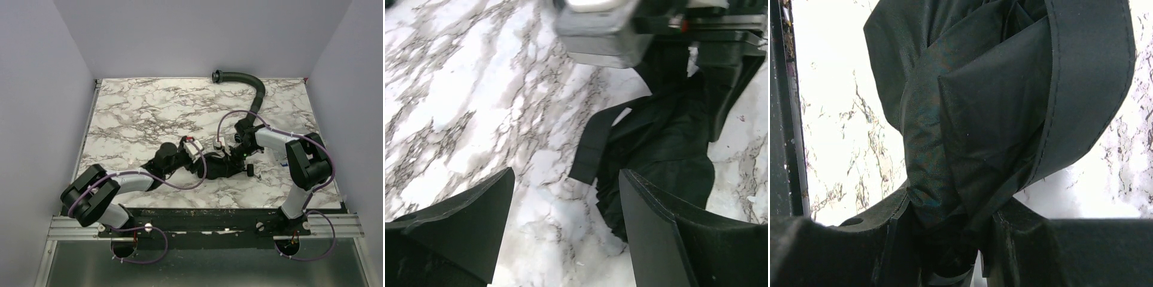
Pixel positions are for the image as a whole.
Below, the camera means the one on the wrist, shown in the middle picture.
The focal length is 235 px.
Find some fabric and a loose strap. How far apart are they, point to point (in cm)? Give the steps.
Fabric: pixel (666, 149), depth ≈ 17.5 cm
Loose strap: pixel (591, 146), depth ≈ 18.6 cm
Gap in the image plane ≈ 5.5 cm
Depth gap = 18.6 - 17.5 = 1.1 cm
Total distance = √(gap in the image plane² + depth gap²) = √(5.5² + 1.1²) = 5.6 cm
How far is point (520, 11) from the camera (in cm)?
35.5
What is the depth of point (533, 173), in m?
0.247
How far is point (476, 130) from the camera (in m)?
0.279
